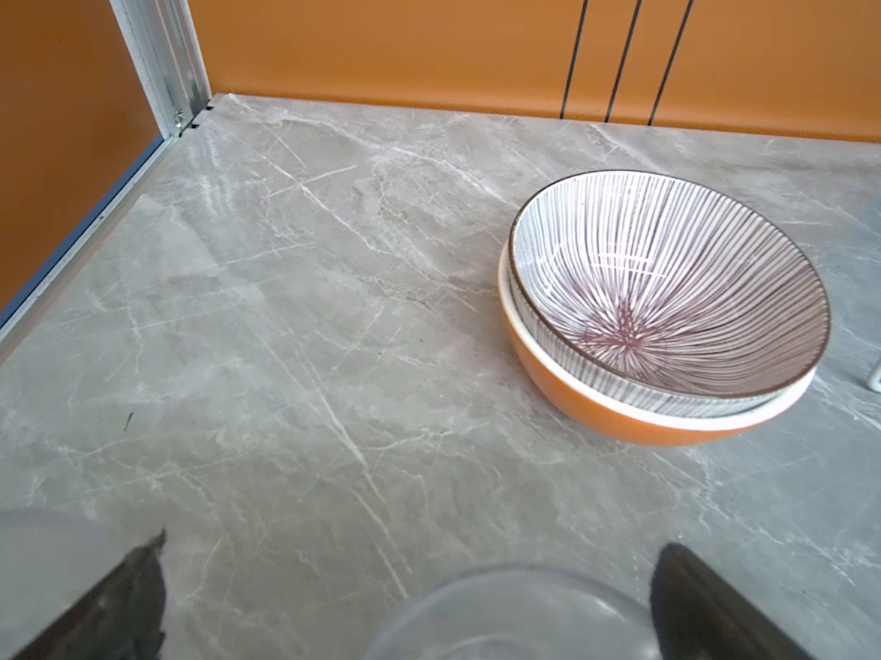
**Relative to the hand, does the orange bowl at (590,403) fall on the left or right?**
Right, judging by the image.

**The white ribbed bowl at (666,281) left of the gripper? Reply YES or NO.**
NO

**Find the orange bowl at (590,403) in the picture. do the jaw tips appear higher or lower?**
In the picture, the jaw tips appear lower than the orange bowl at (590,403).

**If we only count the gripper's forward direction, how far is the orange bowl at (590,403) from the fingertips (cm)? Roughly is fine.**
8 centimetres forward.

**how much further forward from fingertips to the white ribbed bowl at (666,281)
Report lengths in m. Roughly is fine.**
Still 0.15 metres.

